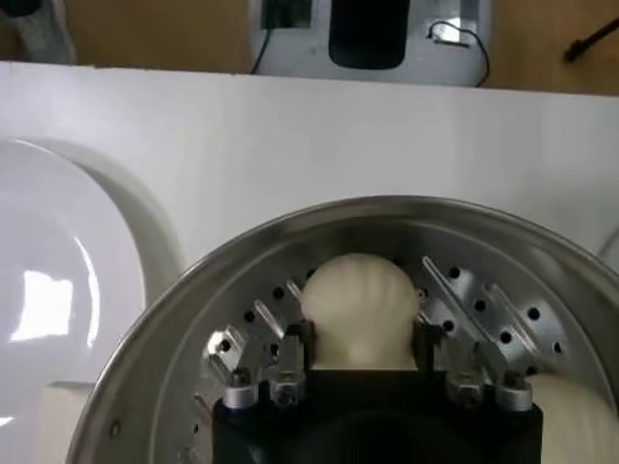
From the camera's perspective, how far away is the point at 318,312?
0.23 m

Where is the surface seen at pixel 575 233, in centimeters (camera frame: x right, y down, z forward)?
(25.8, 0.2, 37.9)

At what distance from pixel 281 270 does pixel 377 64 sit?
0.76m

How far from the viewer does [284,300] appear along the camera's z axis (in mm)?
251

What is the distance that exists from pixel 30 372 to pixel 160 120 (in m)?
0.27

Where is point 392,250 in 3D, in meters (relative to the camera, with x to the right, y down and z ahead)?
(0.050, 0.011, 0.246)

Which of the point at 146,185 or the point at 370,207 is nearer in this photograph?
the point at 370,207

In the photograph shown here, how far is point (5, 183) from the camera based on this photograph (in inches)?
16.36

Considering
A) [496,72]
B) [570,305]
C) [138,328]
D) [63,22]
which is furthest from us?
[63,22]

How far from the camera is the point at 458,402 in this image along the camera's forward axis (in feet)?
0.46

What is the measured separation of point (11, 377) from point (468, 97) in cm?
51.5

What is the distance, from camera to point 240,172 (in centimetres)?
40.8

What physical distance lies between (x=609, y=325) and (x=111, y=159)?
16.93 inches

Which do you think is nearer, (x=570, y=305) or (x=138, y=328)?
(x=138, y=328)

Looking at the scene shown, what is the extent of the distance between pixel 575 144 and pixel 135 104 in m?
0.44

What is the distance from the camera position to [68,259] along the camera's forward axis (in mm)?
411

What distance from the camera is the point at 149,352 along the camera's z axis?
0.21 metres

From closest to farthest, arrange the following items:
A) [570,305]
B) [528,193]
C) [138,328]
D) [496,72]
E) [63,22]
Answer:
[138,328], [570,305], [528,193], [496,72], [63,22]

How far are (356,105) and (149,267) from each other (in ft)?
0.84

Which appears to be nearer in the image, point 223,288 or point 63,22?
point 223,288

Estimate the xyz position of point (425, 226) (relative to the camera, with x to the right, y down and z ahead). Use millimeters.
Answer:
(69, -3, 239)

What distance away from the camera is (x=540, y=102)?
390 mm

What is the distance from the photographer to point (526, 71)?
3.644ft
